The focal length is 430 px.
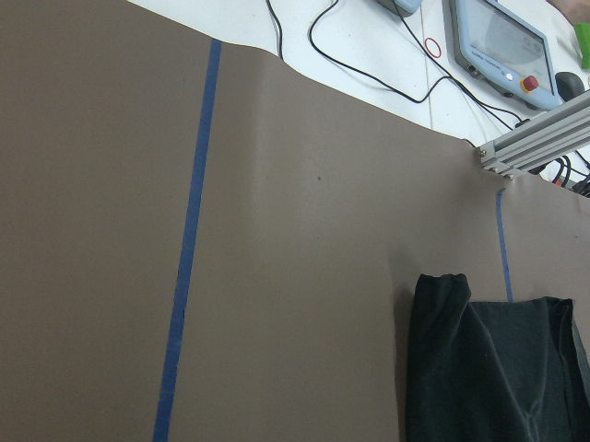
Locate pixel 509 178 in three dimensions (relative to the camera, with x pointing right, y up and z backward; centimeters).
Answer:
(29.4, 6.2, -59.0)

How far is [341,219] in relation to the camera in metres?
0.424

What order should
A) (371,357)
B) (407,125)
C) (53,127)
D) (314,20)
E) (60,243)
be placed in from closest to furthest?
1. (60,243)
2. (53,127)
3. (371,357)
4. (407,125)
5. (314,20)

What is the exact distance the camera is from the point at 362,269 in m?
0.420

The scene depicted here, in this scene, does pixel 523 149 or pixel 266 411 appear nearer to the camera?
pixel 266 411

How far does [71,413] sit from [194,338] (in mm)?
89

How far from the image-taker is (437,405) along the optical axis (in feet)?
1.322

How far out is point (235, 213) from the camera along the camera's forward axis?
14.43 inches

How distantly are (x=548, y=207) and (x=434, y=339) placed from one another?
0.352 m

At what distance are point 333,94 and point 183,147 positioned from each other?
0.622 ft

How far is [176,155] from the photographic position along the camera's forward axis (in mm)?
355

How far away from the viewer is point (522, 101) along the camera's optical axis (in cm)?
90.2

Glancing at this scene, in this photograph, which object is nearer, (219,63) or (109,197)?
(109,197)

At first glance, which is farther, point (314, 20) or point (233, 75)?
point (314, 20)

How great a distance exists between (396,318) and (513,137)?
282 mm

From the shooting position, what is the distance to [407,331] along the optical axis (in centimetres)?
42.8

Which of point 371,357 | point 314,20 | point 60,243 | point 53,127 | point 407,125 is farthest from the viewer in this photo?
point 314,20

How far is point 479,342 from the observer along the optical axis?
0.415 metres

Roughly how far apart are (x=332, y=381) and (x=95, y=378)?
187 mm

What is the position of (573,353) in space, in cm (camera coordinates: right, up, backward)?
(35.4, -16.5, -54.3)

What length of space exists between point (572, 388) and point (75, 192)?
58.7cm

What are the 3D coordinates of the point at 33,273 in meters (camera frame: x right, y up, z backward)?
(-0.171, -0.033, -0.280)

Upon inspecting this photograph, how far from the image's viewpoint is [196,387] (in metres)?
0.309
